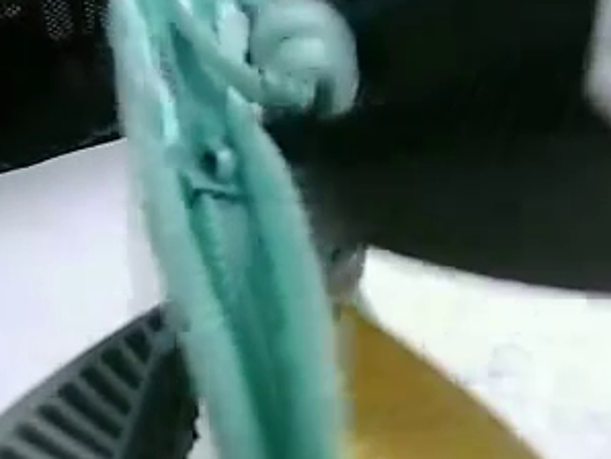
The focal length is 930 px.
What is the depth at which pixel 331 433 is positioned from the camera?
103 mm

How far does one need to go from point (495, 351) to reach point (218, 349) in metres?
0.28

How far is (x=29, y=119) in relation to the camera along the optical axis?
72.9cm

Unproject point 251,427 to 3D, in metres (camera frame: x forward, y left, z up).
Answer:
(0.105, 0.006, -0.021)

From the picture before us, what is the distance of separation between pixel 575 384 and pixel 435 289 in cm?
6.6

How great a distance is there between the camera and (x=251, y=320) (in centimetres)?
10.7

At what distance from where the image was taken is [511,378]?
0.36 meters

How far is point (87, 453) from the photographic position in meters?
0.10

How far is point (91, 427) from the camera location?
10.5cm

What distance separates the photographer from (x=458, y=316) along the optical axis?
0.39 metres

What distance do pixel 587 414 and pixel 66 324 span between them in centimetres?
20.7

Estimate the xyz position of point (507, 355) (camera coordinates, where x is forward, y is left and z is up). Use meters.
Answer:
(0.370, -0.076, -0.047)

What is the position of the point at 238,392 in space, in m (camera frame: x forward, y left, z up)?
(0.105, 0.007, -0.018)

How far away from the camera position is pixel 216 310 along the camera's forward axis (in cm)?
10.6

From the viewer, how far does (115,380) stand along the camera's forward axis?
0.11 m
